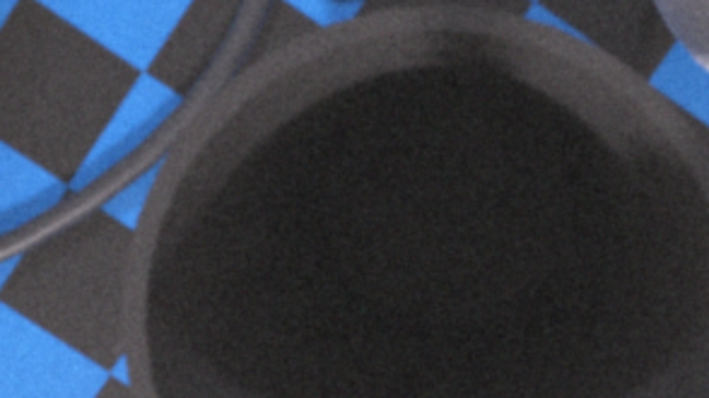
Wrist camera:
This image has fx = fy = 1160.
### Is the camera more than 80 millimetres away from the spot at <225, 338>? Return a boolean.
True

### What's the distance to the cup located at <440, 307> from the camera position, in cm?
24.0 centimetres

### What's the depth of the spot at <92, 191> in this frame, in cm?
24.1 centimetres

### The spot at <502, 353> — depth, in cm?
22.1 centimetres

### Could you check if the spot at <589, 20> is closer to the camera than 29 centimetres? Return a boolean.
True

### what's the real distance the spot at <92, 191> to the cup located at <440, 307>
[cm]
7.4 centimetres

